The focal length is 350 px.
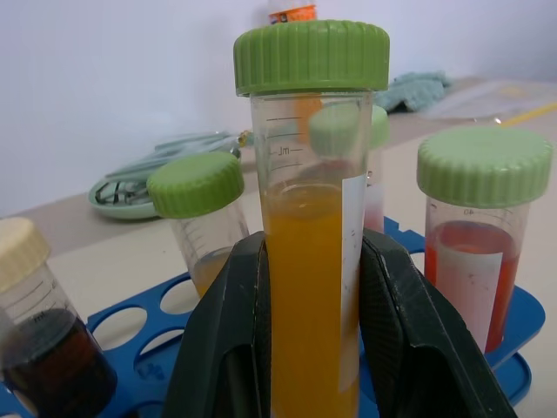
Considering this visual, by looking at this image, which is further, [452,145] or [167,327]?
[167,327]

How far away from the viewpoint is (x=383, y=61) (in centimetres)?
7.1

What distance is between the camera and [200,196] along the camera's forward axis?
0.114 metres

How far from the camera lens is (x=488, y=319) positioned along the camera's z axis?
11.4 cm

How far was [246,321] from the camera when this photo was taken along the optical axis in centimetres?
6.1

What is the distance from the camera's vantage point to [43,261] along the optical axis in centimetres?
11.1

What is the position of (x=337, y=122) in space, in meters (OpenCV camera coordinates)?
(0.012, -0.018, 0.071)

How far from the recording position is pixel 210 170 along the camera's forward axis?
0.120 metres

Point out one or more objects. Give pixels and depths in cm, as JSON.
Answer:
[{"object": "yellow tube", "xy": [305, 261], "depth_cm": 7.8}]

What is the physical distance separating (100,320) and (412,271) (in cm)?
15.5

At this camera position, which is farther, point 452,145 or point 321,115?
point 452,145

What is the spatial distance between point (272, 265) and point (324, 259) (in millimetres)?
13

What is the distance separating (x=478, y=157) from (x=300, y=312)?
0.209ft

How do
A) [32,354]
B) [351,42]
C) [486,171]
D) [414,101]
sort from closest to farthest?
[351,42], [486,171], [32,354], [414,101]

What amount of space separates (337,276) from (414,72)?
2.196 ft

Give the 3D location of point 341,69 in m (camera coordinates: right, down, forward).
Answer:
(0.012, -0.027, 0.066)

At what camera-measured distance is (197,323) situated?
0.205 ft

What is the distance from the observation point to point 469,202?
9.3 centimetres
